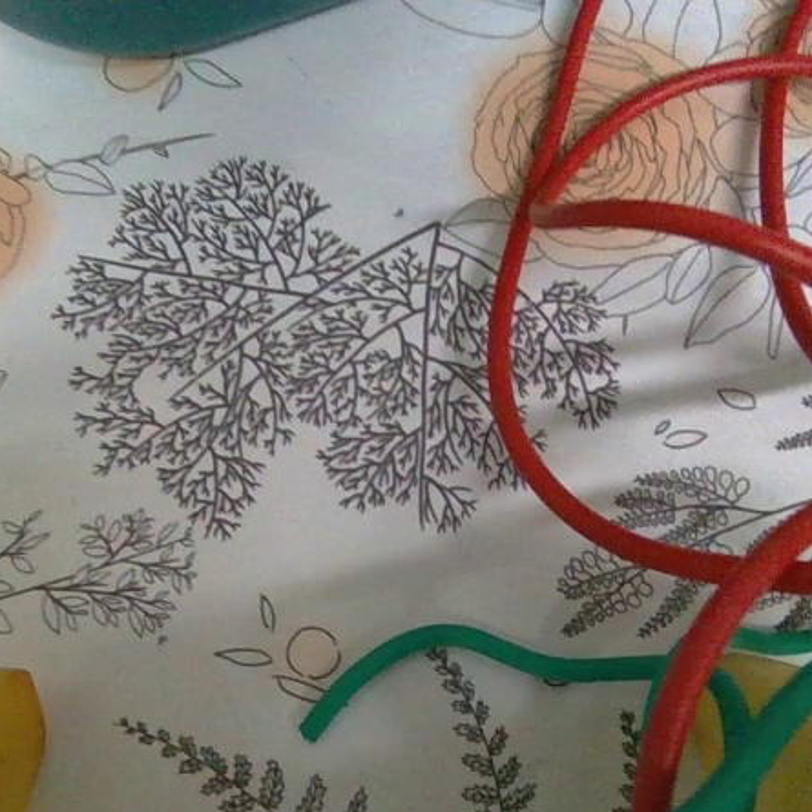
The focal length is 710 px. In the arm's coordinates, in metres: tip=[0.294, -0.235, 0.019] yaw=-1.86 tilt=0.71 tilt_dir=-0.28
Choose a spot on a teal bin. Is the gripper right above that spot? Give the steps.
Teal bin: pixel (145, 28)
Going straight down, the gripper lands at: (364, 697)
Error right in the picture ≈ -0.031 m
Error up in the picture ≈ 0.098 m
Picture right, in the arm's axes = (cos(yaw), sin(yaw)) = (cos(-1.86), sin(-1.86)) = (-0.285, -0.958)
Picture up, in the arm's axes = (-sin(yaw), cos(yaw)) = (0.958, -0.285)
Move = error right · picture right + error up · picture up = -0.031 · (-0.285, -0.958) + 0.098 · (0.958, -0.285) = (0.103, 0.002) m
Target = tip + move = (0.294, -0.235) + (0.103, 0.002) = (0.397, -0.233) m
Distance to move = √(0.103² + 0.002²) = 0.103 m
Lined up (within 0.02 m)? 0.103 ≥ 0.02, so no
